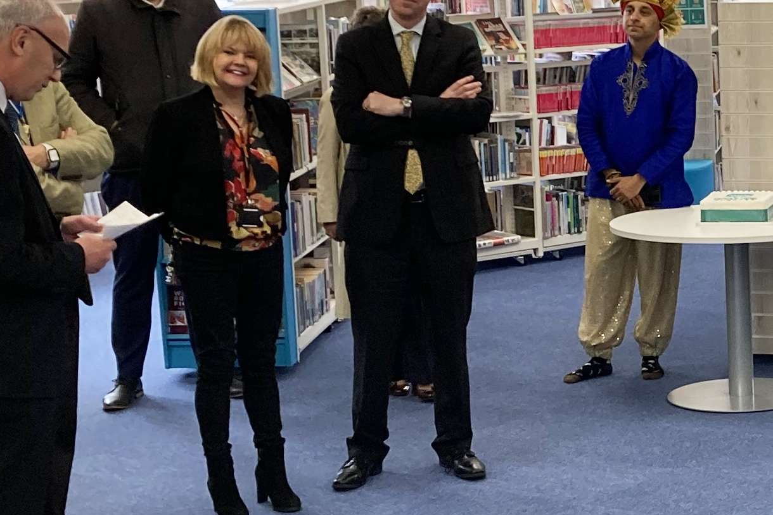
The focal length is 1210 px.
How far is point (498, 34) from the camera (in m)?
7.395
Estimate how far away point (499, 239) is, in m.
7.395
